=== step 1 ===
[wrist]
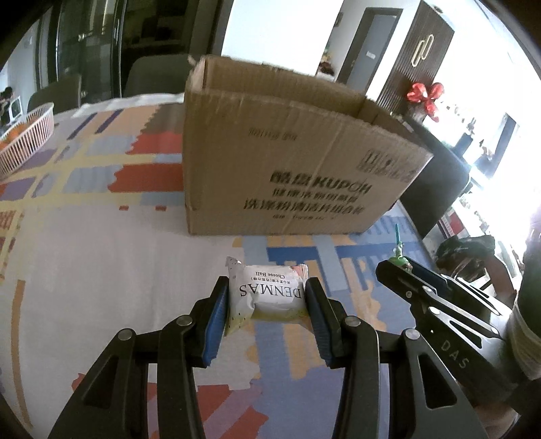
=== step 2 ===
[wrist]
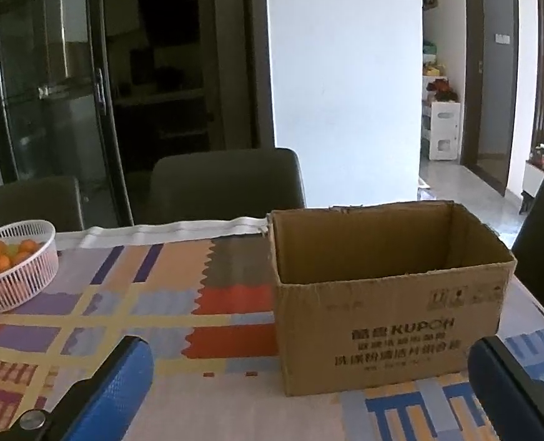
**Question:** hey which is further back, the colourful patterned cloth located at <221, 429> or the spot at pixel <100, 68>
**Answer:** spot at pixel <100, 68>

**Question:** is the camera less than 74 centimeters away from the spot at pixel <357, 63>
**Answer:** nope

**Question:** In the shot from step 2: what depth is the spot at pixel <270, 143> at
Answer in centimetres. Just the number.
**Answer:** 150.3

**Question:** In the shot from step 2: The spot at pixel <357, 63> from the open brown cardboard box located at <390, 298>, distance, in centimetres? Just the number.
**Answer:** 126.0

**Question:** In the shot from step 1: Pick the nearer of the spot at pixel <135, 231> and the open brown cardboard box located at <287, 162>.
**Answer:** open brown cardboard box located at <287, 162>

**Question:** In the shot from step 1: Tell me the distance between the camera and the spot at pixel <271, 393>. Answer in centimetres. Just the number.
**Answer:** 13.5

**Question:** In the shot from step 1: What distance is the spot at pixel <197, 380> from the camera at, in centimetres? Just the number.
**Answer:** 12.9

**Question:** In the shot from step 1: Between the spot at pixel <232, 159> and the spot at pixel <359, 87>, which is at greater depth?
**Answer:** spot at pixel <359, 87>

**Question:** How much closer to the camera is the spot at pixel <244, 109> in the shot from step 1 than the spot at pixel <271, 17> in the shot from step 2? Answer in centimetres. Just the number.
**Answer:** 118.6

